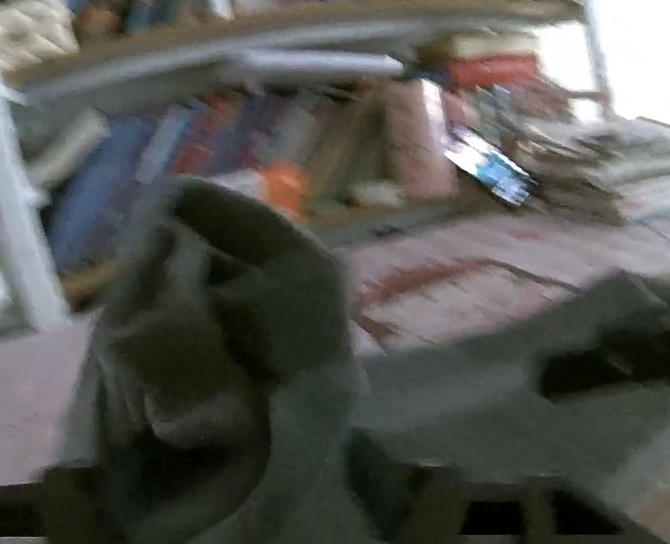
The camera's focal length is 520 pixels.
Of the two, the spot at pixel [524, 531] and the spot at pixel [390, 35], the farther is the spot at pixel [390, 35].
The picture puts the spot at pixel [40, 297] at a depth of 56.8 centimetres.
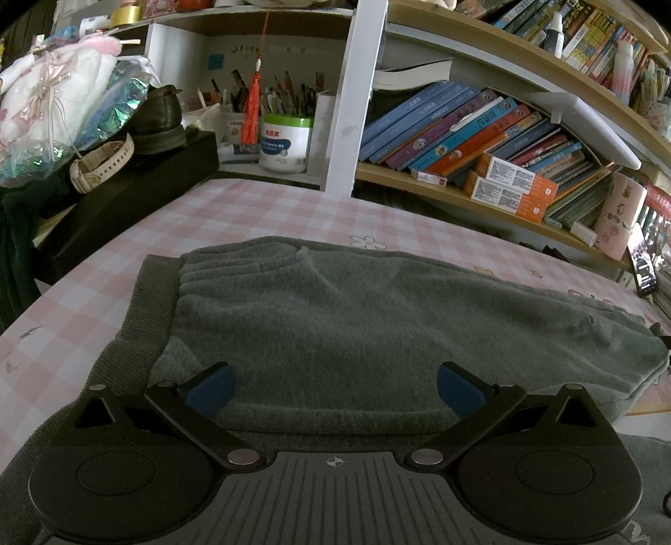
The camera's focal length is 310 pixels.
Of the two, the spot at pixel [140, 64] and the spot at pixel [495, 339], the farther is the spot at pixel [140, 64].
The picture puts the spot at pixel [246, 386] at a depth of 13.7 centimetres.
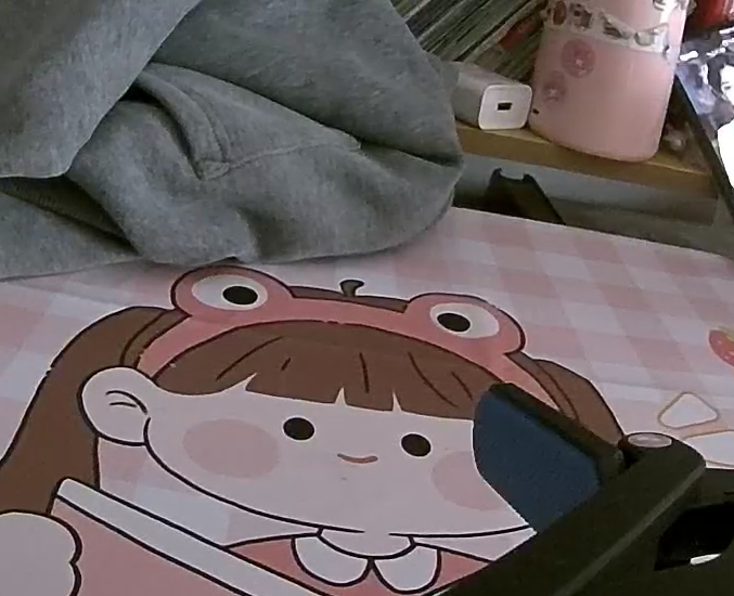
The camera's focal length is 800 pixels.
Of the two, the spot at pixel [609, 55] and the spot at pixel [422, 338], the farther is the spot at pixel [609, 55].
The picture puts the spot at pixel [234, 352] at a depth of 28.2 centimetres.
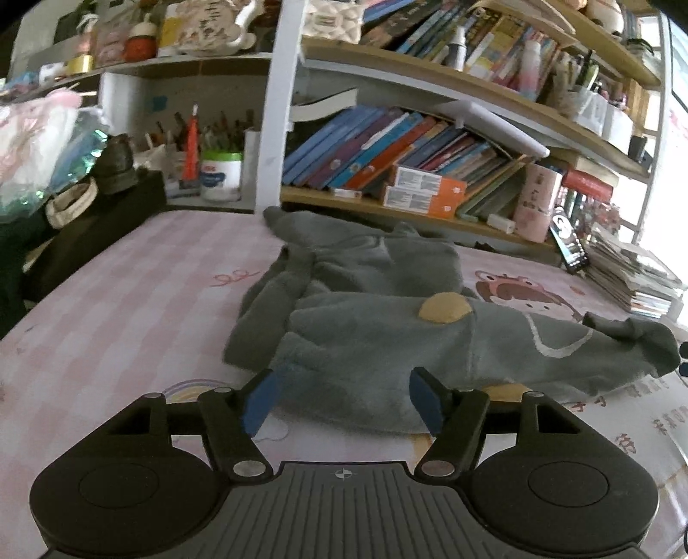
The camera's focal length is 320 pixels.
Of the two, the spot at pixel [386, 429] and the spot at pixel [606, 283], the farther is the spot at pixel [606, 283].
The picture puts the spot at pixel [342, 329] at a depth of 19.4 centimetres.
